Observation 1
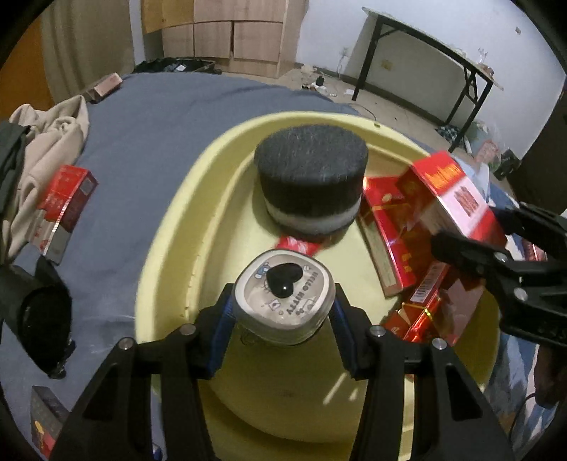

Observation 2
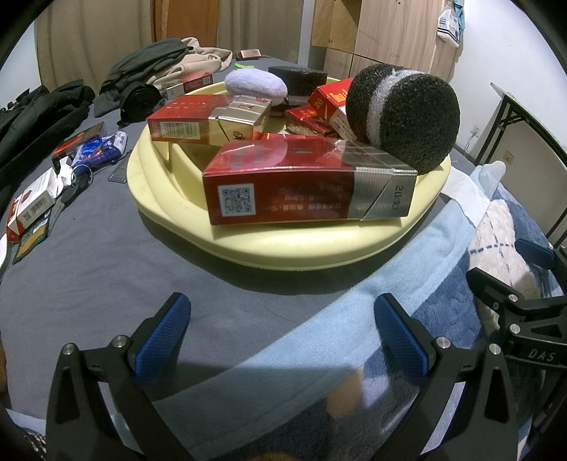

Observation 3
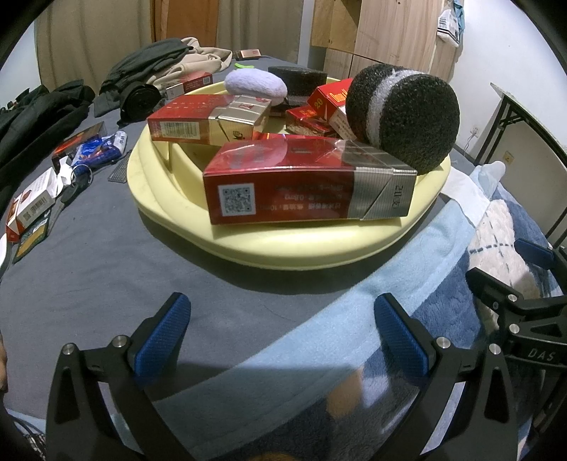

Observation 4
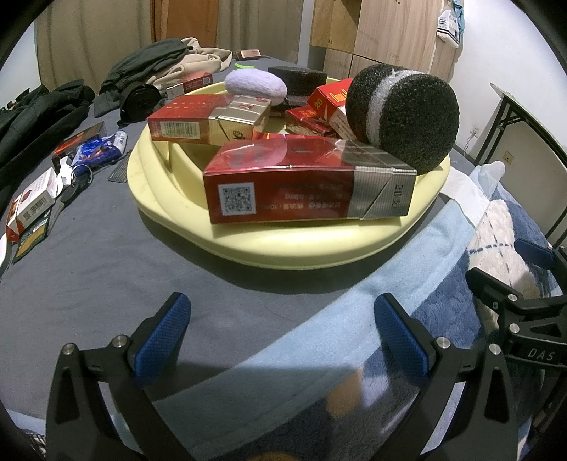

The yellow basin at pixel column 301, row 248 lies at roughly 9 cm from the camera.
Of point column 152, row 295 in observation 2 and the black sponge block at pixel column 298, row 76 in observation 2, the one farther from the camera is the black sponge block at pixel column 298, row 76 in observation 2.
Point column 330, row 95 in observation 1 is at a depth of 124 cm.
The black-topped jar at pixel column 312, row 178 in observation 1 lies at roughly 10 cm from the camera.
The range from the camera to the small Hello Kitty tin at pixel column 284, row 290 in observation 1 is 9 cm.
